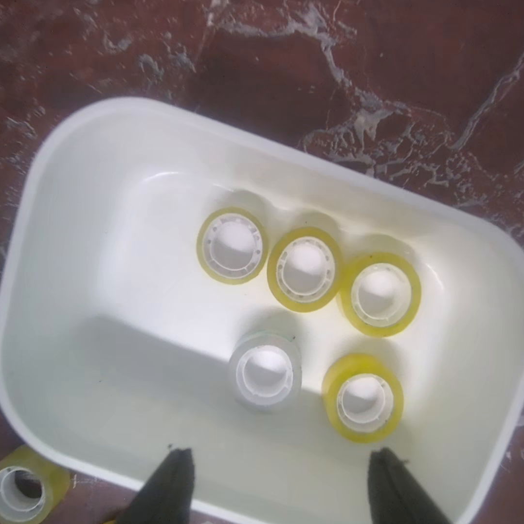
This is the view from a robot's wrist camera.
**What is the depth gap between the gripper fingertips and the white storage tub near [117, 329], along the approach direction only (cm)?**
approximately 11.4cm

**Determine the left-right offset of the white storage tub near [117, 329] from the fingertips. I need it in cm.**
left 10.7cm

